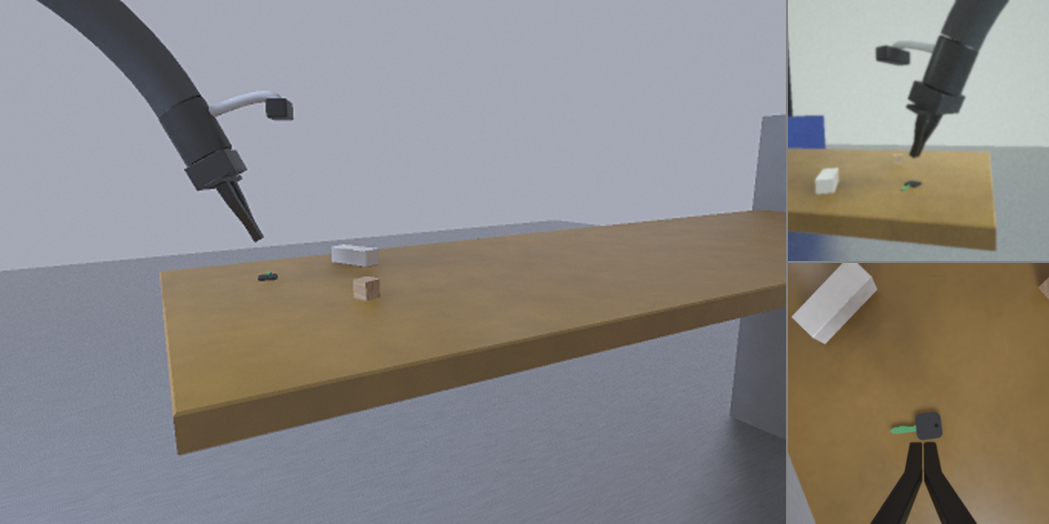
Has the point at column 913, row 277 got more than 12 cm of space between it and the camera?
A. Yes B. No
A
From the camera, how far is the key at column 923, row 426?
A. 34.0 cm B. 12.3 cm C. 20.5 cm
C
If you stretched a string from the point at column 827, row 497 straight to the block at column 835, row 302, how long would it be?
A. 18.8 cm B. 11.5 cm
A
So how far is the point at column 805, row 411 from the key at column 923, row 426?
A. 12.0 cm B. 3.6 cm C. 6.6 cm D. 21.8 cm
A
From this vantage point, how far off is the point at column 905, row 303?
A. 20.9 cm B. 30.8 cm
A
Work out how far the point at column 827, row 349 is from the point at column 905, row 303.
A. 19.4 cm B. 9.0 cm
B
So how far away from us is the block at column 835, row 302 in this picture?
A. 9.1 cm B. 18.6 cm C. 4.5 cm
B
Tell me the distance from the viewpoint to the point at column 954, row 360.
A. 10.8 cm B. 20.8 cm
B
